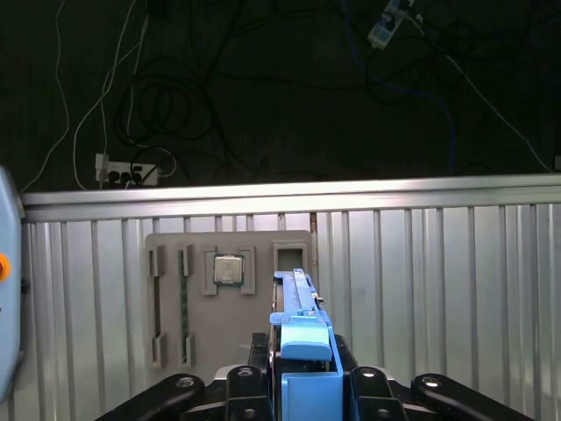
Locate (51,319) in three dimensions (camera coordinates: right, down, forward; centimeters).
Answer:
(-29.5, 13.5, 44.1)

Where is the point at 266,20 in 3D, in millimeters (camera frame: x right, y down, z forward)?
(-51, -716, 1267)

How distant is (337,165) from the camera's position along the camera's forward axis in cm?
127.8

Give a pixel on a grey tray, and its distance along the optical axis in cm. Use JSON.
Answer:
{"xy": [171, 299], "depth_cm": 42.8}

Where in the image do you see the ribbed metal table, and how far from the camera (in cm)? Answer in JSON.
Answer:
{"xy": [437, 289], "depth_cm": 43.9}

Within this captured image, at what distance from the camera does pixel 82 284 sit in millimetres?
441

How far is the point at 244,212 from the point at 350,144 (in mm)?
928

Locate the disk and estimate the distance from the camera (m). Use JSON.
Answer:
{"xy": [299, 303], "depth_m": 0.163}

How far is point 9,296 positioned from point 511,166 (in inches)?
58.95

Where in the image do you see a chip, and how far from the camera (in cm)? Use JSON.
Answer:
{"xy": [228, 269], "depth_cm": 41.8}

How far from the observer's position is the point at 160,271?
1.371 ft

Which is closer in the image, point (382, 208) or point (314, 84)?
point (382, 208)

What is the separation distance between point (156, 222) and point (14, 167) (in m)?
1.23

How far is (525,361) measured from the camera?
440mm

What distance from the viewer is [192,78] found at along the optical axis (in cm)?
128.0

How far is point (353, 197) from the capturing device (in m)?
0.44

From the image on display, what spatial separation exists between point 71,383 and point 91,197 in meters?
0.24

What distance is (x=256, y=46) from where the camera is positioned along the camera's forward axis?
1.27 m

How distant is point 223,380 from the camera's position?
0.11 meters

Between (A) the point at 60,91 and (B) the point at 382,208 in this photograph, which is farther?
(A) the point at 60,91
